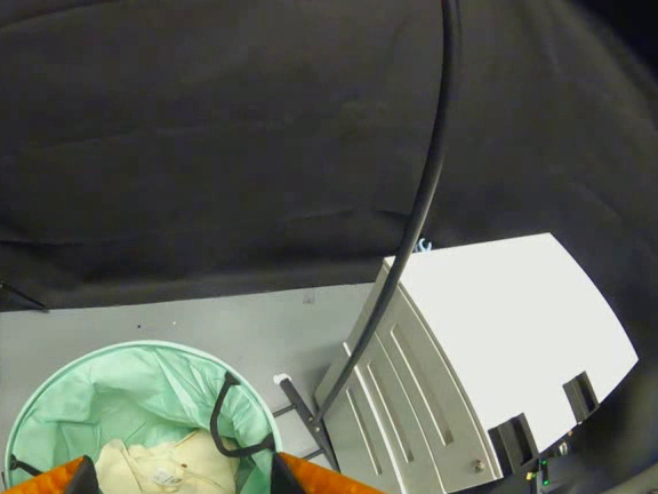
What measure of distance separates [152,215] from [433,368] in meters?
0.708

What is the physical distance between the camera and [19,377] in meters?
0.723

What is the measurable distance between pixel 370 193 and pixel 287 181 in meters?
0.234

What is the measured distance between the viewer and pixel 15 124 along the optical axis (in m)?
0.520

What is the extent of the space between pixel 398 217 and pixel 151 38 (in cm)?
79.3

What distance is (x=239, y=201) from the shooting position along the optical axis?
853 mm

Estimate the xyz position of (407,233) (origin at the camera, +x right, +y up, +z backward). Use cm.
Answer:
(10.1, 2.1, -45.8)

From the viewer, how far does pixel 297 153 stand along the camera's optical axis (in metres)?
0.818

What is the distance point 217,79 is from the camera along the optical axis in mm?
647

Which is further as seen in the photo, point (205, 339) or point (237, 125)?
point (205, 339)

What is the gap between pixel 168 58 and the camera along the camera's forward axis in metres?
0.583

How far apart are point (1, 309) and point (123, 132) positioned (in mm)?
847

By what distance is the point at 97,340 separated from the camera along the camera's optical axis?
2.890 feet

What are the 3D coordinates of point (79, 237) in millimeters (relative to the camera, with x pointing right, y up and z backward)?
(-613, 46, -757)

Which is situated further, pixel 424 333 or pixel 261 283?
pixel 261 283

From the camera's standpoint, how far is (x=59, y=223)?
2.339ft

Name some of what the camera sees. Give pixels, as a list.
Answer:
- hamper [85,395]

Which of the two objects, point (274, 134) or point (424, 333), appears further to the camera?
point (274, 134)
